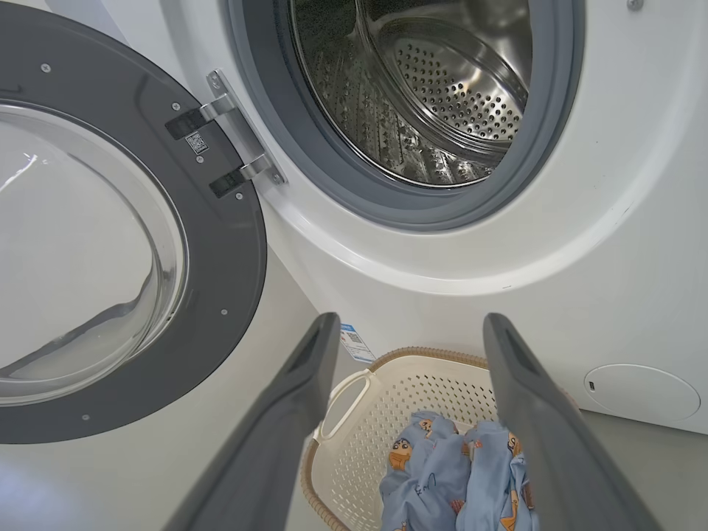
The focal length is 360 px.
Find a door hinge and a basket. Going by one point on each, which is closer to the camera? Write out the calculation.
Door hinge: pixel (198, 116), depth ≈ 36.6 cm
Basket: pixel (421, 378), depth ≈ 48.2 cm
Depths: 36.6 < 48.2
Answer: door hinge
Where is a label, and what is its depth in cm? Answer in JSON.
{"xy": [356, 347], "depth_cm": 61.7}
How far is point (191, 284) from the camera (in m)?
0.40
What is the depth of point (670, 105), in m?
0.20
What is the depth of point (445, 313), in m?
0.42
